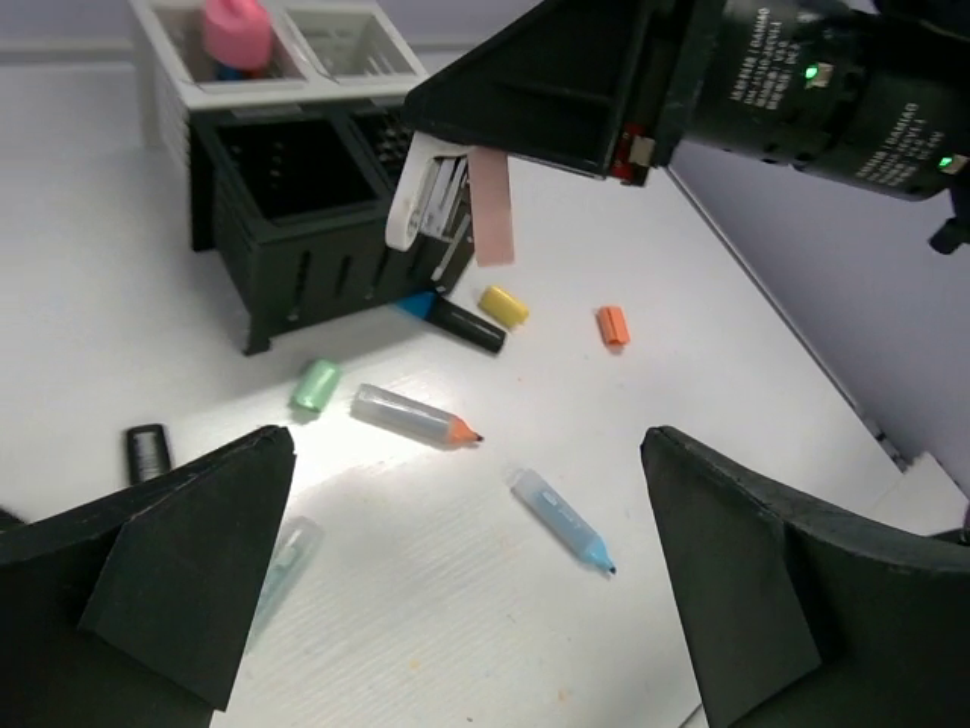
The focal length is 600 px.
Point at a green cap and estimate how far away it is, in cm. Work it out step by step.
Pixel: (314, 390)
Opposite edges: (305, 409), (328, 361)
Size in pixels = sqrt((328 - 305)^2 + (409 - 361)^2) = 53 px
Physical size: about 4.0 cm
Depth = focal length * physical size / size in pixels = 600 * 4.0 / 53 = 45.3 cm
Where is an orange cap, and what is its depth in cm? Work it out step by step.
Pixel: (611, 319)
Opposite edges: (607, 307), (618, 345)
Size in pixels = sqrt((618 - 607)^2 + (345 - 307)^2) = 40 px
Physical size: about 4.0 cm
Depth = focal length * physical size / size in pixels = 600 * 4.0 / 40 = 60.0 cm
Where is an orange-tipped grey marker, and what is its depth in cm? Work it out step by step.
Pixel: (375, 405)
Opposite edges: (356, 398), (477, 440)
Size in pixels = sqrt((477 - 356)^2 + (440 - 398)^2) = 128 px
Physical size: about 9.9 cm
Depth = focal length * physical size / size in pixels = 600 * 9.9 / 128 = 46.4 cm
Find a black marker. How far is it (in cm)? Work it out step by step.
Pixel: (429, 307)
Opposite edges: (411, 297), (503, 343)
Size in pixels = sqrt((503 - 411)^2 + (343 - 297)^2) = 103 px
Physical size: about 8.8 cm
Depth = focal length * physical size / size in pixels = 600 * 8.8 / 103 = 51.3 cm
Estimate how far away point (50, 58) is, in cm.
49.8
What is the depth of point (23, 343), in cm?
37.7
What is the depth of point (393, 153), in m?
0.46
